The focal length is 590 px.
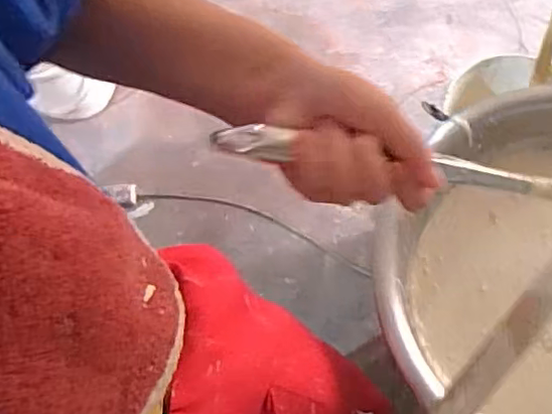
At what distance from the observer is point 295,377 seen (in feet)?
1.85

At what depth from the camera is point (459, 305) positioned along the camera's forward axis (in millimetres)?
751

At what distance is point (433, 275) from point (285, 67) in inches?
19.72

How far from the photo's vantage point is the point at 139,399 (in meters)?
0.25

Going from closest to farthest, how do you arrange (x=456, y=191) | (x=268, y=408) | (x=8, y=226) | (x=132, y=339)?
(x=8, y=226) < (x=132, y=339) < (x=268, y=408) < (x=456, y=191)

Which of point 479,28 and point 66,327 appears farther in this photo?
point 479,28

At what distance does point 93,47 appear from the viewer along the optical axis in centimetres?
38.5

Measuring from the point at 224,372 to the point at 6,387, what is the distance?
0.29 m

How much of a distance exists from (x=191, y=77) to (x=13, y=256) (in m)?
0.20

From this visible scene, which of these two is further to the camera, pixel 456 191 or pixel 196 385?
pixel 456 191

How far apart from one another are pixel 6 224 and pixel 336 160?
0.17m

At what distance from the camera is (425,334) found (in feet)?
2.43

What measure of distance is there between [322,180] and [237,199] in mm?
1325

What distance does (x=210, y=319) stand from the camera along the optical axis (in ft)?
1.60

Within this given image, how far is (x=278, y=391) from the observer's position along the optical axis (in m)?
0.54

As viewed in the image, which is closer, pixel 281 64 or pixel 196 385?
pixel 281 64

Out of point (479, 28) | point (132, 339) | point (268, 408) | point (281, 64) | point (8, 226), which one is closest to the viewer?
point (8, 226)

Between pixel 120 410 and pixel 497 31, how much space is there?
1868 mm

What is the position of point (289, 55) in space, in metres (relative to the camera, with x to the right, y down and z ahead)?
(0.010, -0.087, 0.351)

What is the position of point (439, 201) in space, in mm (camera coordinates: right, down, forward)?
(232, -8, 807)

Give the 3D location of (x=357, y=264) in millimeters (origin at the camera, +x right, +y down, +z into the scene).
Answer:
(216, 149, 1523)

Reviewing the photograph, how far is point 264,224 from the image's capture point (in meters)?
1.61

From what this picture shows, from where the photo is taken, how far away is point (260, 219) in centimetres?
161.5
